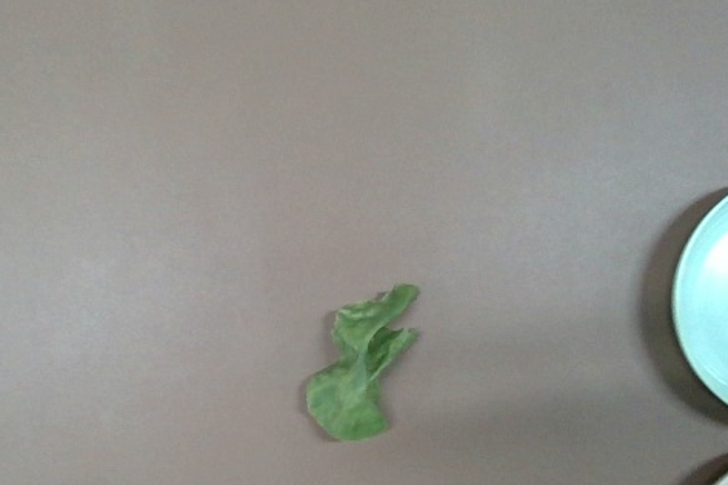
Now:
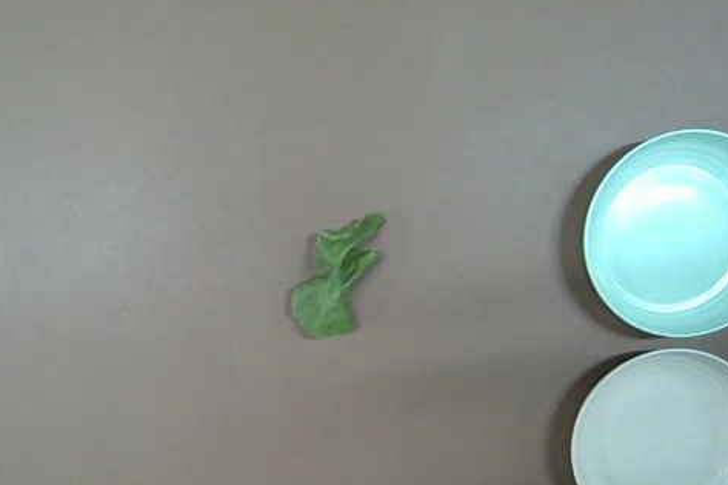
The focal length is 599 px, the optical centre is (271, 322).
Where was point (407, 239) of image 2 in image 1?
[447, 314]
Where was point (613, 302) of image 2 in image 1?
[715, 384]
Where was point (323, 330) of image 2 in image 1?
[348, 432]
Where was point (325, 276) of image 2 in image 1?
[347, 364]
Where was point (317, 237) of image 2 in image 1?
[336, 316]
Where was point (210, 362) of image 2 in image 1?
[207, 473]
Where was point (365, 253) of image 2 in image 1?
[396, 333]
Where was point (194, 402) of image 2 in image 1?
out of view
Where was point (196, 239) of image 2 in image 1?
[187, 321]
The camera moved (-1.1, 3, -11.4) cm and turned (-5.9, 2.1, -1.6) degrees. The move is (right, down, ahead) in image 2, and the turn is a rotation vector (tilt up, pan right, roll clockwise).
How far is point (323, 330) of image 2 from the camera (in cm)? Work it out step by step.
In image 1: (348, 432)
Lens distortion: small
Without the rotation = (348, 432) rotated by (5.9, -2.1, 1.6) degrees = (323, 371)
Shift in y = 371 − 330 = 41 px
Pixels from centre = 371 − 322 = 49 px
Depth = (focal length × move down − pixels from centre × move ahead) / shift = (599 × 3 − 49 × (-11.4)) / 41 = (1797 − (-558.6)) / 41 = 2355.6 / 41 = 57.5 cm
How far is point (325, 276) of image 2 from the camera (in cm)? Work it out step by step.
In image 1: (347, 364)
Lens distortion: small
Without the rotation = (347, 364) rotated by (5.9, -2.1, 1.6) degrees = (324, 304)
Shift in y = 304 − 276 = 28 px
Pixels from centre = 304 − 322 = -18 px
Depth = (focal length × move down − pixels from centre × move ahead) / shift = (599 × 3 − (-18) × (-11.4)) / 28 = (1797 − 205.2) / 28 = 1591.8 / 28 = 56.9 cm
